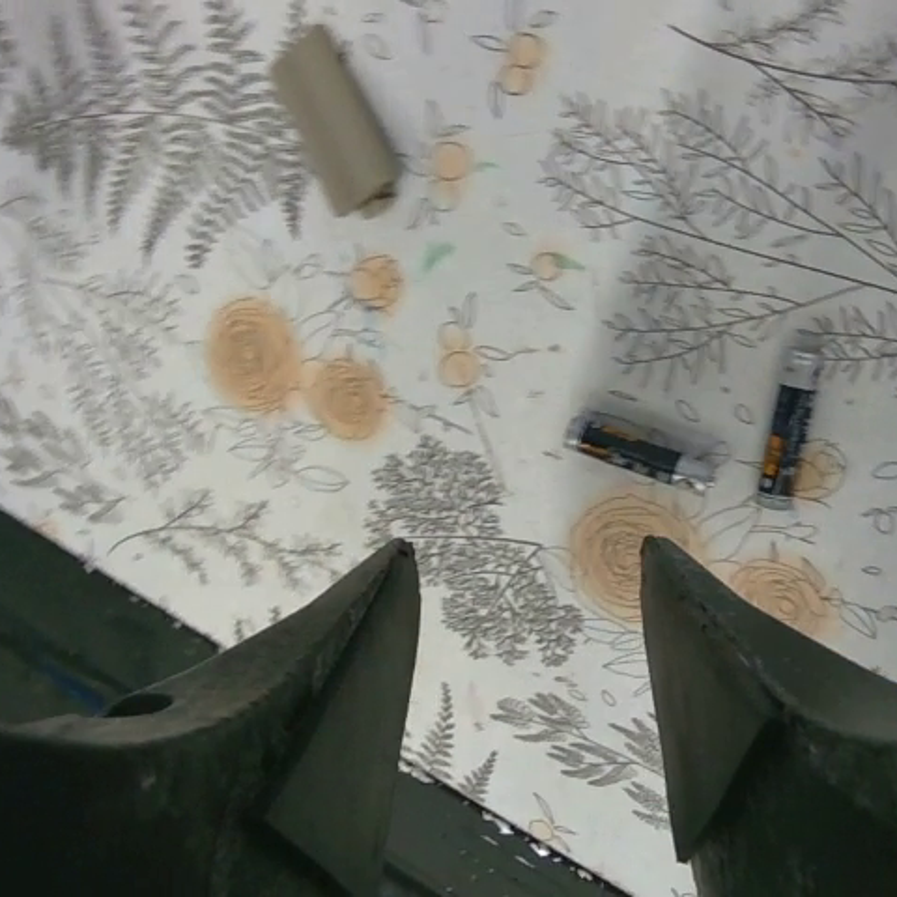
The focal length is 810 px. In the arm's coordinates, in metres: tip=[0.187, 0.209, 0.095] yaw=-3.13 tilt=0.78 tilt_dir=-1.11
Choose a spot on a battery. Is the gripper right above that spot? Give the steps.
Battery: at (598, 434)
Going straight down, the gripper lands at: (647, 473)
Offset right in the picture ~ -0.015 m
Offset up in the picture ~ 0.010 m
Picture right, in the arm's axes = (cos(yaw), sin(yaw)) = (cos(-3.13), sin(-3.13)) = (-1.000, -0.012)
Picture up, in the arm's axes = (-sin(yaw), cos(yaw)) = (0.012, -1.000)
Move = offset right * picture right + offset up * picture up = -0.015 * (-1.000, -0.012) + 0.010 * (0.012, -1.000) = (0.015, -0.010) m
New position = tip + move = (0.187, 0.209) + (0.015, -0.010) = (0.202, 0.199) m
Length of the move = sqrt(0.015**2 + (-0.010)**2) = 0.018 m
Lined up (within 0.02 m)? 0.018 < 0.02, so yes
